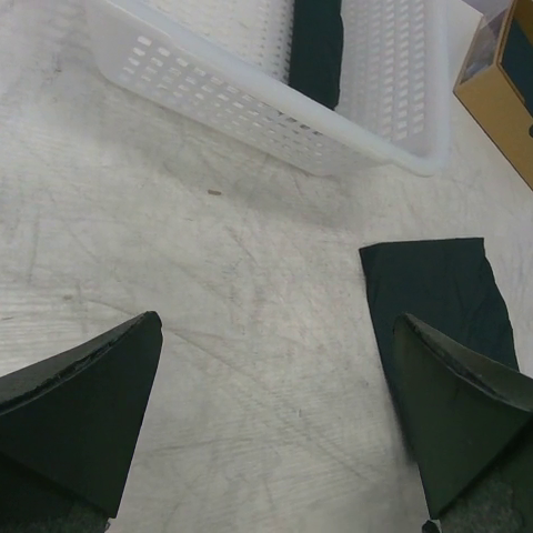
Ignoring left-right and up-down, how far ahead of the fingers along the tool axis is the basket at <212, 66>?
about 137 millimeters
Q: lateral offset of the basket at <212, 66> from the end effector's fingertips.
38 millimeters to the left
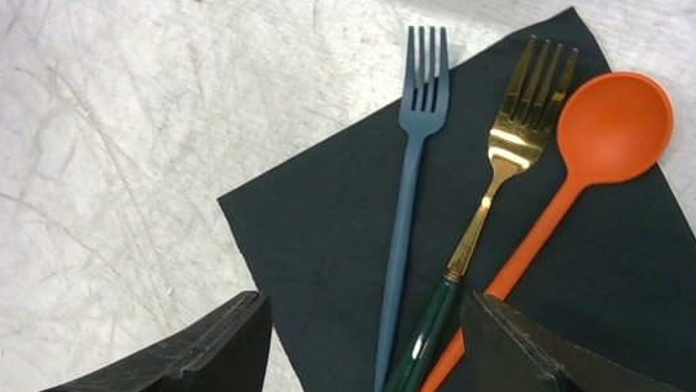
Ignoring left-right and up-down, how far ahead of the fingers along the tool axis is the blue fork at <425, 98>?
about 122 millimeters
Q: lateral offset of the dark paper napkin at <621, 282> from the end effector's fingertips.
111 millimeters to the right
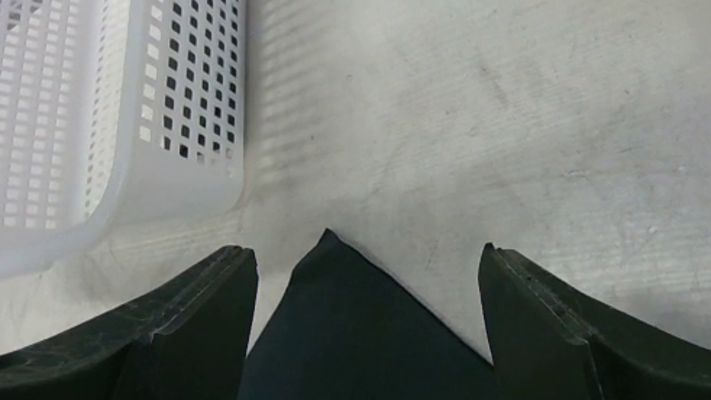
Ignoring left-right and up-down, how far ahead of the fingers along the tool axis is the white perforated basket at <86, 80>?
about 290 millimeters
Q: lateral offset of the white perforated basket at <86, 80> from the end effector's fingertips.
234 millimeters to the left
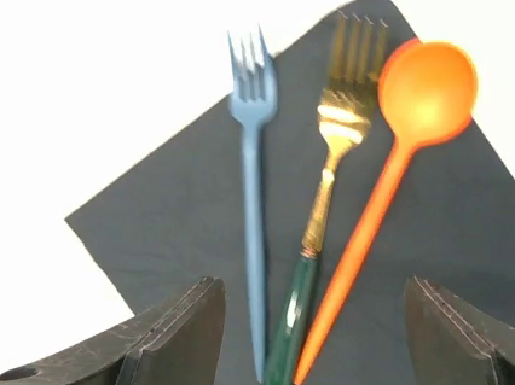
Ignoring left-right and up-down, how far ahead of the fingers along the tool axis is the orange spoon at <428, 83>?
about 92 millimeters
Q: lateral offset of the dark paper napkin at <165, 228> from the end effector's fingertips.
76 millimeters to the left
